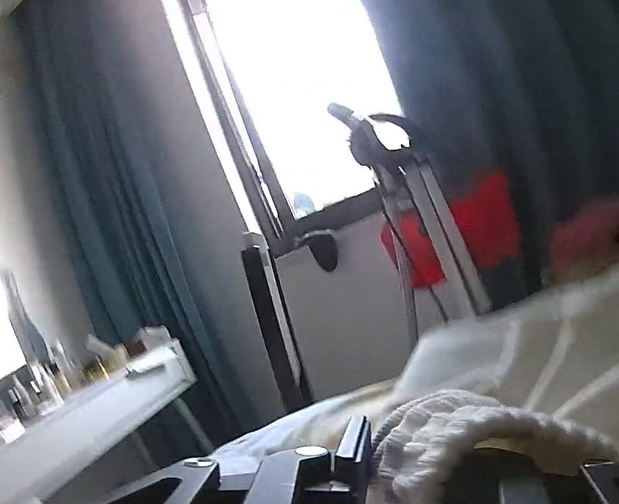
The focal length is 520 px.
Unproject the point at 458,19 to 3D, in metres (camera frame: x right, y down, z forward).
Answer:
(0.414, -0.701, 1.392)

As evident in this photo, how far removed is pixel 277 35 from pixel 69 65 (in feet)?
2.797

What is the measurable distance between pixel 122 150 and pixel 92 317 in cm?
64.9

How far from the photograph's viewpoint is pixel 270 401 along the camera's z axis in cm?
187.0

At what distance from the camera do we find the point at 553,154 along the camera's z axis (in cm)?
137.9

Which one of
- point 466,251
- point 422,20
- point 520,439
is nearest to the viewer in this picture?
point 520,439

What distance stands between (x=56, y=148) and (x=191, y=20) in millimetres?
715

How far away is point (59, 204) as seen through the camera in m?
1.930

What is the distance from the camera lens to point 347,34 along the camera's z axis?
165.7cm

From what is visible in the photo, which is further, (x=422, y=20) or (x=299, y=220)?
(x=299, y=220)

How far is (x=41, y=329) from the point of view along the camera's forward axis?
169.7 cm

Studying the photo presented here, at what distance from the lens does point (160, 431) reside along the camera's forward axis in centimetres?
186.6

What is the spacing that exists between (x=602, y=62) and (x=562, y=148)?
305mm

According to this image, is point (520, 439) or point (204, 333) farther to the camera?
point (204, 333)

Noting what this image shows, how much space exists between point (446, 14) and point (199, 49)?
902mm

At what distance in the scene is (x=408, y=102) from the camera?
4.822 ft

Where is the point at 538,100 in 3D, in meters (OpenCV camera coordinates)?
(0.649, -0.458, 1.370)

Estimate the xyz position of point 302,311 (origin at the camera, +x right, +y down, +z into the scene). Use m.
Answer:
(-0.024, 0.203, 1.773)

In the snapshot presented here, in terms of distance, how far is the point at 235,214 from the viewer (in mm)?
1815

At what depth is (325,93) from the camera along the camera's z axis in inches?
68.08

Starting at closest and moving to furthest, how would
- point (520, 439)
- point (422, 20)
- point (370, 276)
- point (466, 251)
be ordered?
point (520, 439) < point (466, 251) < point (422, 20) < point (370, 276)

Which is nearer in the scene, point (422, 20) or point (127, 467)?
point (422, 20)

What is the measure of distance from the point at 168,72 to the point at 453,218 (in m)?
1.272
